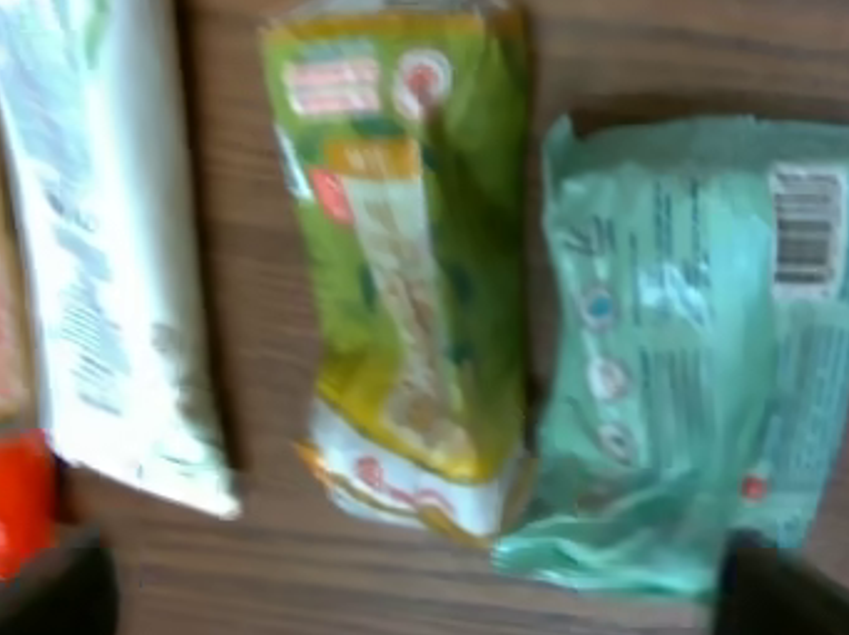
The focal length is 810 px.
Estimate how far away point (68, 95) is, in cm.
20.1
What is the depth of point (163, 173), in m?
0.217
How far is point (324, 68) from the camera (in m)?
0.173
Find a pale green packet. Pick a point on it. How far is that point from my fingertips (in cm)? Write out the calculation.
Where the fingertips would meet: pixel (409, 572), depth ≈ 9.5 cm
Pale green packet: pixel (720, 215), depth ≈ 17.8 cm
Forward = object depth - fingertip depth = 17.8 - 9.5 = 8.3 cm
Right of the fingertips ≈ 6.9 cm
Down from the fingertips ≈ -4.8 cm
Total distance = sqrt(forward^2 + right^2 + down^2) = sqrt(8.3^2 + 6.9^2 + (-4.8)^2) = 11.8 cm
